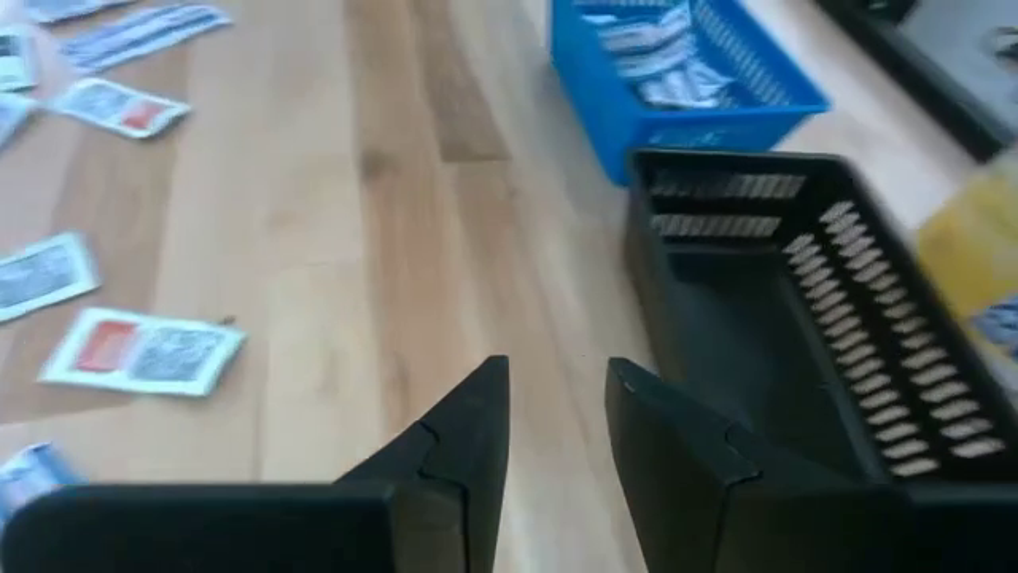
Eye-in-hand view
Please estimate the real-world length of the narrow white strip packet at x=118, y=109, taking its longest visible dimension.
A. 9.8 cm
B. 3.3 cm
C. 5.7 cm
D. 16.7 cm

C

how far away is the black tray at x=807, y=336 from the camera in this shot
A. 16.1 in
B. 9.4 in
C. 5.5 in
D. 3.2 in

B

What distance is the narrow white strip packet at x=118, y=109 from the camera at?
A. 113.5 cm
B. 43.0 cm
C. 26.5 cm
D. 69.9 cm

C

